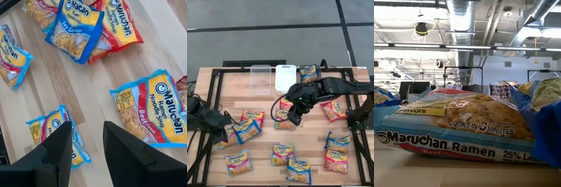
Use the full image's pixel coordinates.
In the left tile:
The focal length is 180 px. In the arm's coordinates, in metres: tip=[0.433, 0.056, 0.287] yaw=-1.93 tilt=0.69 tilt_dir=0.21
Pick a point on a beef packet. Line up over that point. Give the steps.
Beef packet: at (152, 110)
Spot straight below the gripper: (134, 134)
Offset right in the picture ≈ 0.037 m
Offset up in the picture ≈ 0.040 m
Picture right, in the arm's axes = (cos(yaw), sin(yaw)) = (cos(-1.93), sin(-1.93)) = (-0.352, -0.936)
Picture up, in the arm's axes = (-sin(yaw), cos(yaw)) = (0.936, -0.352)
Move = offset right · picture right + offset up · picture up = 0.037 · (-0.352, -0.936) + 0.040 · (0.936, -0.352) = (0.024, -0.049) m
Goal = tip + move = (0.433, 0.056) + (0.024, -0.049) = (0.457, 0.007) m
Length of the move = √(0.024² + (-0.049)²) = 0.055 m
Lined up before the move (within 0.02 m)? 0.055 ≥ 0.02, so no
